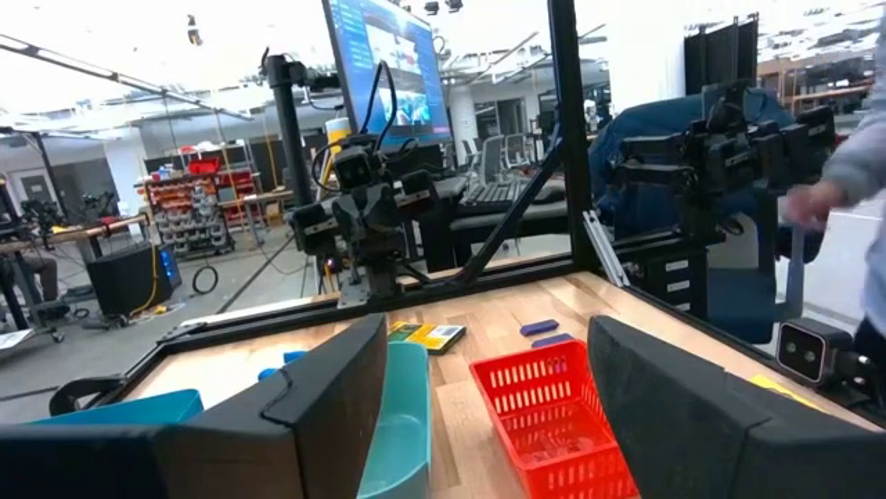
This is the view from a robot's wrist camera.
After going 40 centimeters forward, am I still short of the blue tray located at 398,463? Reply YES or NO. Answer: NO
Quick one: in the hand's frame, is the blue tray located at 398,463 up or down from the tool line, and how far? Answer: Just 23.3 centimeters down.
hmm, the blue tray located at 398,463... left of my hand or right? Answer: Left, that's it.
